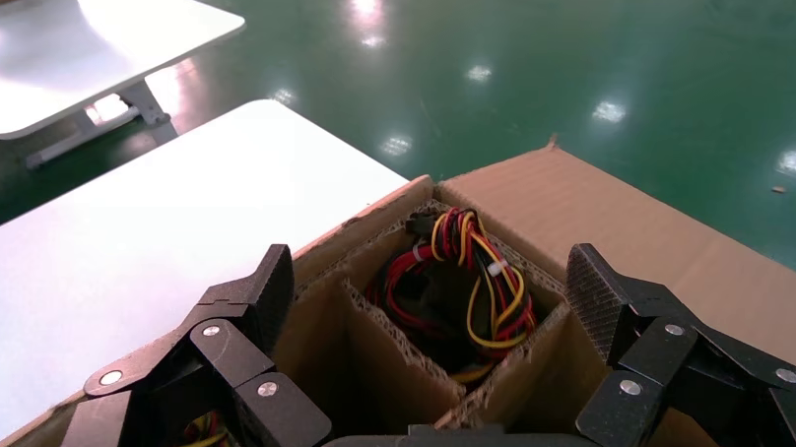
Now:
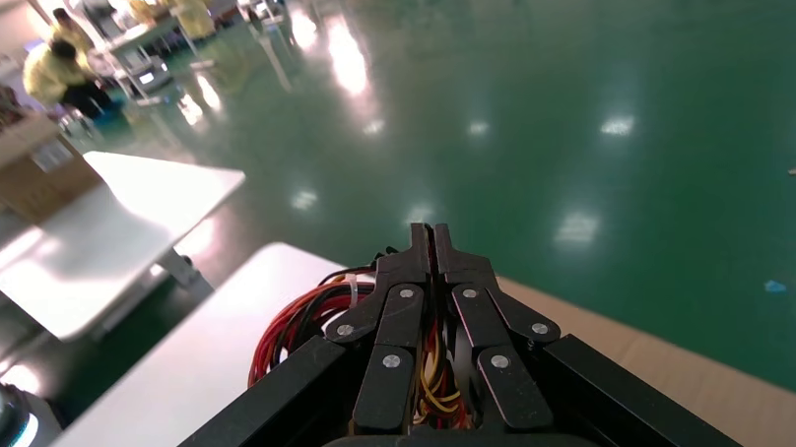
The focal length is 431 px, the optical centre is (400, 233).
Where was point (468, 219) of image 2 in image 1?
[457, 147]
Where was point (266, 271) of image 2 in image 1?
[252, 122]
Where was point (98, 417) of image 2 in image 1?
[32, 225]
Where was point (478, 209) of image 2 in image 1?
[469, 140]
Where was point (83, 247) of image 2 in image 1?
[33, 49]
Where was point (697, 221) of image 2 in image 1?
[675, 206]
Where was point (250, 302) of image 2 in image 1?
[229, 149]
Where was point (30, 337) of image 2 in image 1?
out of view
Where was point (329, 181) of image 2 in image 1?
[321, 72]
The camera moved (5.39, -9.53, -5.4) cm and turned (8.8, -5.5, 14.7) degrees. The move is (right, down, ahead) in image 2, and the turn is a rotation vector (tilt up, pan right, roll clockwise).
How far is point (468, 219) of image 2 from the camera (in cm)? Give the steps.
Same point in image 1: (457, 147)
Lens distortion: small
Corrected for the turn = (457, 147) rotated by (-8.8, 5.5, -14.7) degrees = (482, 196)
Parallax in y = 196 - 219 = -23 px
Pixels from centre = 196 - 233 = -37 px
Depth = (focal length * move down - pixels from centre * move ahead) / parallax = (431 * (-9.53) - (-37) * (-5.4)) / (-23) = (-4107.43 - 199.8) / (-23) = -4307.23 / (-23) = 187.3 cm
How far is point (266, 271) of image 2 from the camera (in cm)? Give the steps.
Same point in image 1: (252, 122)
Lens distortion: small
Corrected for the turn = (252, 122) rotated by (-8.8, 5.5, -14.7) degrees = (285, 226)
Parallax in y = 226 - 271 = -45 px
Pixels from centre = 226 - 233 = -7 px
Depth = (focal length * move down - pixels from centre * move ahead) / parallax = (431 * (-9.53) - (-7) * (-5.4)) / (-45) = (-4107.43 - 37.8) / (-45) = -4145.23 / (-45) = 92.1 cm
